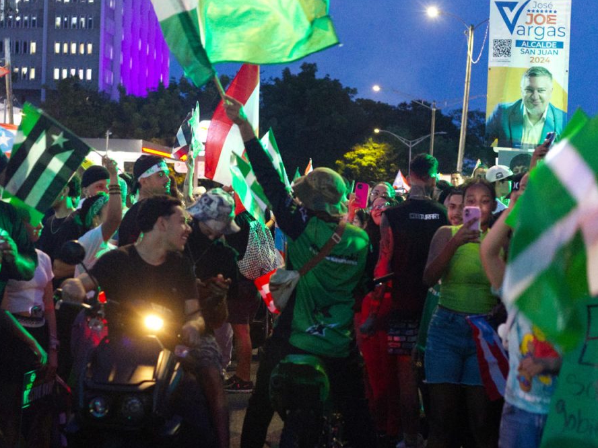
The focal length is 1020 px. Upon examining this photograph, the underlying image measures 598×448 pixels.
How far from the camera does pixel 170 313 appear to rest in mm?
5301

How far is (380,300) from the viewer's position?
24.6 feet

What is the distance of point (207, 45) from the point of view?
6.40m

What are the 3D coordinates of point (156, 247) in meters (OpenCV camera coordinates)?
(-0.76, 0.13, 5.44)

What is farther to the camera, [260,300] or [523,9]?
[523,9]

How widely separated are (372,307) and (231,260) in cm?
176

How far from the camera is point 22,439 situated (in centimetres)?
671

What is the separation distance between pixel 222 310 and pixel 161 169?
2.38m

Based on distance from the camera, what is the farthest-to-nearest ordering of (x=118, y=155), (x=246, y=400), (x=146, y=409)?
(x=118, y=155) → (x=246, y=400) → (x=146, y=409)

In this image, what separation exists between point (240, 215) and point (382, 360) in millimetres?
2325

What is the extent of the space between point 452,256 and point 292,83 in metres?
72.2

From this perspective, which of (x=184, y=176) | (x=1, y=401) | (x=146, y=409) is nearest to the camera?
(x=146, y=409)

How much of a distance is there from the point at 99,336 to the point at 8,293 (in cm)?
63

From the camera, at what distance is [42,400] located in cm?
676

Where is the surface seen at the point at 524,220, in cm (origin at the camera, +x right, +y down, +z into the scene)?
(78, -1, 352)

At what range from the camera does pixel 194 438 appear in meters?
5.30

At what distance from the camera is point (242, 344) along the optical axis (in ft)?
33.3

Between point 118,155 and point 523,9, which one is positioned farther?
point 118,155

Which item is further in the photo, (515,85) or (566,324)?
(515,85)

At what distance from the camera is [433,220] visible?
7299 millimetres

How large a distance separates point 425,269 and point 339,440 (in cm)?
134

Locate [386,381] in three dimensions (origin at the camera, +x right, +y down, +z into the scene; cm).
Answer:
(69, 124, 804)

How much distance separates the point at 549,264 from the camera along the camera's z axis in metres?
3.37
